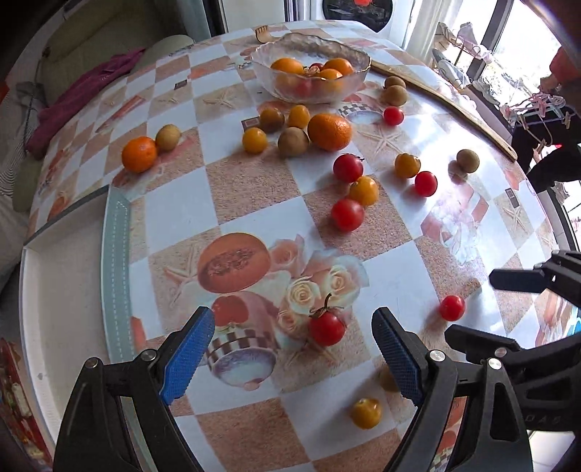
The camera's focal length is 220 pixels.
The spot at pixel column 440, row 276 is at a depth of 14.3 centimeters.
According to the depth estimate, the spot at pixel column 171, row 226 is 16.0 centimeters from the camera.
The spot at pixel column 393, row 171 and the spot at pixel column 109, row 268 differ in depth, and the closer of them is the spot at pixel column 109, row 268.
